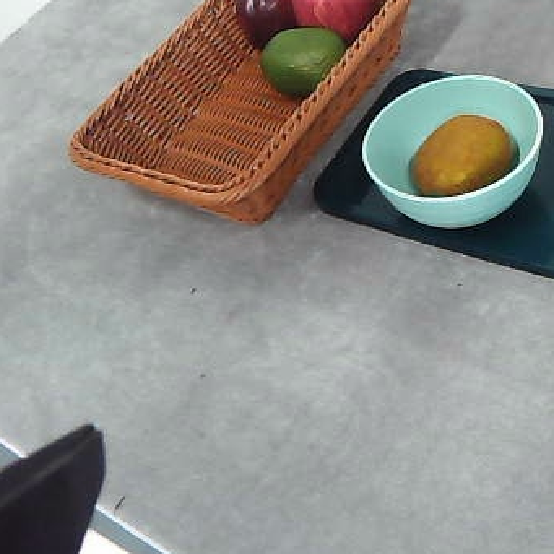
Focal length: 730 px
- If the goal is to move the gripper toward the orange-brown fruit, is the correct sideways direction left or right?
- Right
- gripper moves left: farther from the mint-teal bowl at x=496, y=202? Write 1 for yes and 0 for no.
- 1
